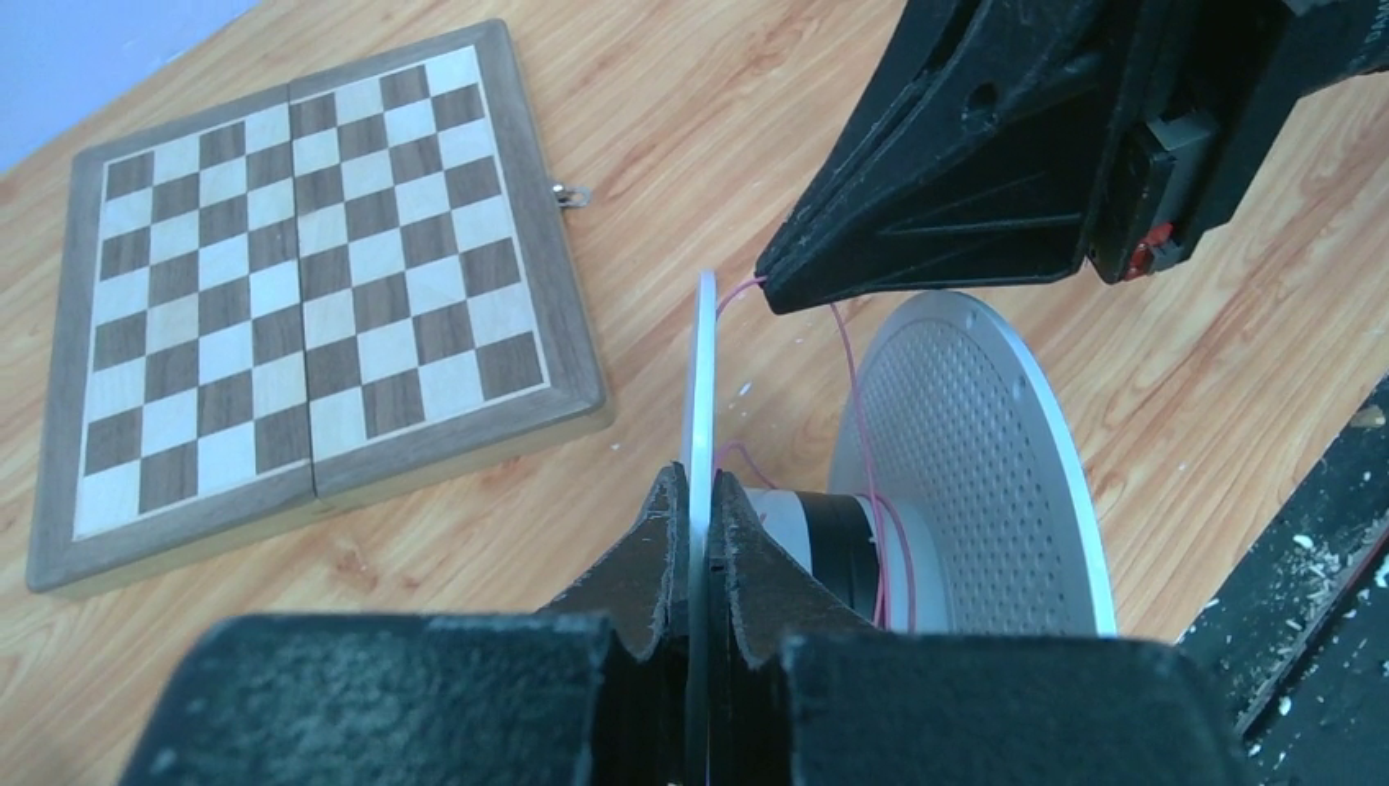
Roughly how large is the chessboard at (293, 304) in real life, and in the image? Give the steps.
Real size ≈ 28.8 cm
Edge pixels: (49, 384), (560, 218)
Size in the image = √((560 − 49)² + (384 − 218)²) = 537 px
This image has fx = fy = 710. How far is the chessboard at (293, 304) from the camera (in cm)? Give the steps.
Depth = focal length × real size ÷ size in the image = 710 × 28.8 ÷ 537 = 38.1 cm
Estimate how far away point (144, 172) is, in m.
0.43
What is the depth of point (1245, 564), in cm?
31.0
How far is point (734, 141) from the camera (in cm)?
41.9
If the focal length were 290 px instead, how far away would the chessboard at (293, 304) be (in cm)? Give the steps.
Depth = focal length × real size ÷ size in the image = 290 × 28.8 ÷ 537 = 15.6 cm
